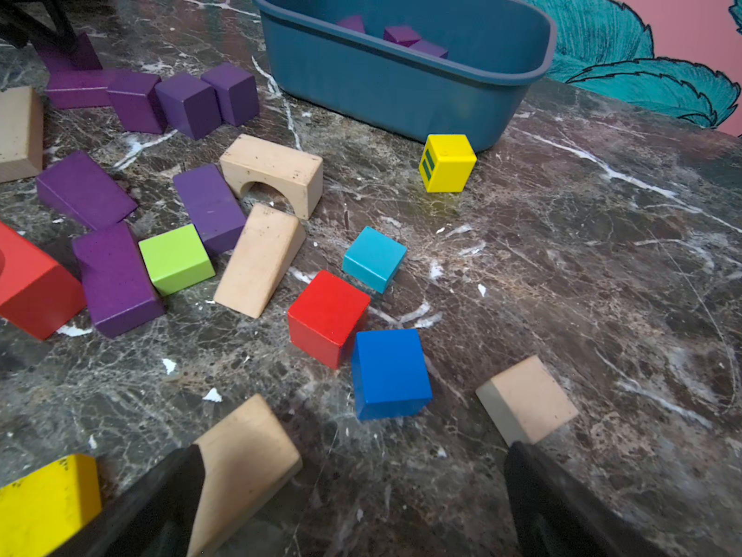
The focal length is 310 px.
I want to know how far the lime-green cube at pixel x=175, y=256 is from the camera.
Approximately 17.3 cm.

What width must the gripper clear to close on the tan block at pixel x=527, y=404?
Roughly 3.4 cm.

Find the depth of the red cube at pixel x=329, y=312.
14.5 cm, roughly.

closer to camera: the blue cube at pixel x=375, y=254 or the tan block at pixel x=527, y=404?
The tan block is nearer the lens.

